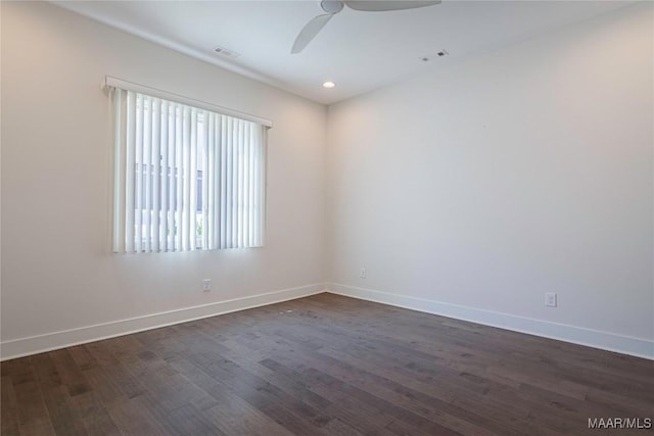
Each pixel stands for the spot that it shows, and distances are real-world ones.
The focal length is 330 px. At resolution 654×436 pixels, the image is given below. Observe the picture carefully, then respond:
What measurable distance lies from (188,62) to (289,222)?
7.24 feet

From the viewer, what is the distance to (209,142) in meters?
3.64

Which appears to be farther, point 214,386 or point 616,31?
point 616,31

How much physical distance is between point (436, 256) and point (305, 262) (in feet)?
6.03

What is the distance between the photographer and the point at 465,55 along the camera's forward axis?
3543 millimetres

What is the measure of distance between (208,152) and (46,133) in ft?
4.46

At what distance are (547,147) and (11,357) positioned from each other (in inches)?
188

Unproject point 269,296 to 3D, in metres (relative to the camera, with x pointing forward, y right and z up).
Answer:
(4.27, -0.74, -1.01)

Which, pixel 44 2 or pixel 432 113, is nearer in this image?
pixel 44 2

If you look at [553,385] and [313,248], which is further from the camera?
[313,248]

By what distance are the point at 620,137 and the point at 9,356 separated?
16.7 feet

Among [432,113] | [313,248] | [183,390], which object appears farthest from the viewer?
[313,248]

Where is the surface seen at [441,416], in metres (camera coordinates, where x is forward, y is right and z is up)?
(1.79, 0.62, -1.07)

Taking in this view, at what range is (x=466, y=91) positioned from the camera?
3.64 m

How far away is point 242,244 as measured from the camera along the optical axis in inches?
156

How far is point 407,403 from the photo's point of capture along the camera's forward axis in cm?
191

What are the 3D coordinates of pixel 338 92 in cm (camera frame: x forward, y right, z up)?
(456, 16, 172)

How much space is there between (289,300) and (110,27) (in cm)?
348

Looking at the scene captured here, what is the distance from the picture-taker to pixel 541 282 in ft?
10.2

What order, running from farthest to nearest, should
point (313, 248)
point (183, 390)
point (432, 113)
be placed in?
1. point (313, 248)
2. point (432, 113)
3. point (183, 390)

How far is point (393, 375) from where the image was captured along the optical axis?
89.5 inches

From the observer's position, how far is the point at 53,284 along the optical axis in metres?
2.71

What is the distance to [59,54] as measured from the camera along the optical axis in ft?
9.02
